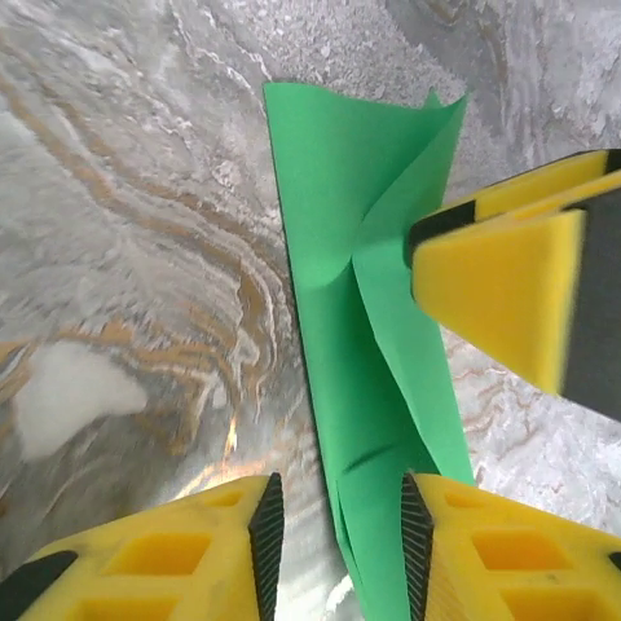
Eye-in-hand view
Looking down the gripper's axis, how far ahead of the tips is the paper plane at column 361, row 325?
5 cm more.
